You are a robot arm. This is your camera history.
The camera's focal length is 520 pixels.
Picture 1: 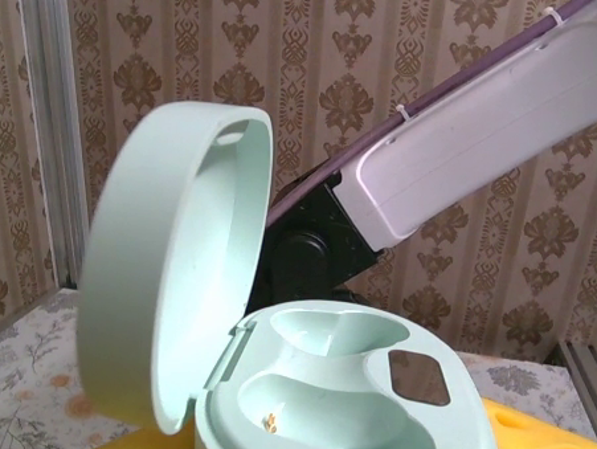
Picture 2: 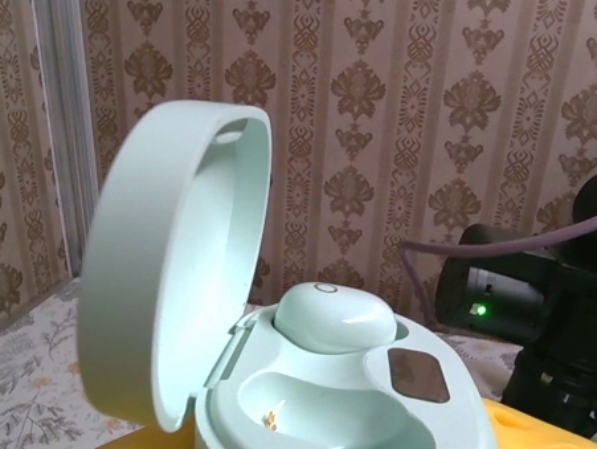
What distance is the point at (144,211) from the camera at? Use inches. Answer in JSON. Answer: {"estimate_in": 2.5}
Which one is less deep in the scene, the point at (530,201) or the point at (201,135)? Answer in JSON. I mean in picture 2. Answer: {"estimate": "point at (201,135)"}
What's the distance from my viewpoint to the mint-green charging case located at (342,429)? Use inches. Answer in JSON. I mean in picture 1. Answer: {"estimate_in": 2.8}
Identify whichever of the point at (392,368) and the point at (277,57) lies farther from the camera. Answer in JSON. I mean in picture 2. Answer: {"estimate": "point at (277,57)"}
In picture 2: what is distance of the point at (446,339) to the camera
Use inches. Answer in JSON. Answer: {"estimate_in": 25.6}
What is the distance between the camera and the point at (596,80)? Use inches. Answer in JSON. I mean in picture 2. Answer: {"estimate_in": 23.0}
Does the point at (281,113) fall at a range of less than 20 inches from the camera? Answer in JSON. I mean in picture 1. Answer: {"estimate": false}
